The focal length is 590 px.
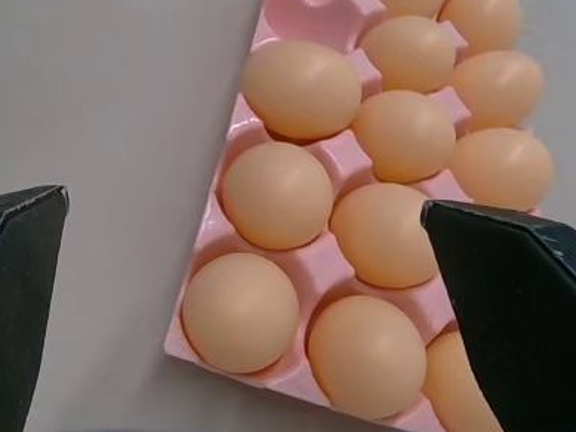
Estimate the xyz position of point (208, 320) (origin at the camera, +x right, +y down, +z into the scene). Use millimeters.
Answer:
(-25, 33, 186)

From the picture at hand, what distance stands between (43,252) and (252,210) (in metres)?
0.122

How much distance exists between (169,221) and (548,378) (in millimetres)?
176

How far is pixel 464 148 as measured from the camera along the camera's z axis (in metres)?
0.260

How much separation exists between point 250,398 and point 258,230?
0.210 feet

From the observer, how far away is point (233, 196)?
210 millimetres

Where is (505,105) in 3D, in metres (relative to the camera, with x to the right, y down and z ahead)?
(0.098, -0.051, 0.277)

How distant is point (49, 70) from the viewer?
9.39 inches

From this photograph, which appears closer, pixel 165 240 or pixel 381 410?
pixel 381 410

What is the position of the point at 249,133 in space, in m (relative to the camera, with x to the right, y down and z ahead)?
(-0.015, -0.032, 0.225)

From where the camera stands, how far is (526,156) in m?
0.255

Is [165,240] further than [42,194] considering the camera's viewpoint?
Yes

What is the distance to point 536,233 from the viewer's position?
0.259 feet

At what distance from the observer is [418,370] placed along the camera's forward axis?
0.201 metres

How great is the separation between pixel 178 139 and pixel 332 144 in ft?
0.220

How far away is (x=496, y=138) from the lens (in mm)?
260

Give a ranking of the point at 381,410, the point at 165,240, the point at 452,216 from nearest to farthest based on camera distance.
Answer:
1. the point at 452,216
2. the point at 381,410
3. the point at 165,240

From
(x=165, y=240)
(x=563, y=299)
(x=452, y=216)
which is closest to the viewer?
(x=563, y=299)

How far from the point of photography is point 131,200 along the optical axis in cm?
23.1

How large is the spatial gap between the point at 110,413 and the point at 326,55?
0.509ft

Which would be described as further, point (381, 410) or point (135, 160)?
point (135, 160)

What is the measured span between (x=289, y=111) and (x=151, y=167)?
6.2 cm

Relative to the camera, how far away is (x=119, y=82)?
24.9 centimetres
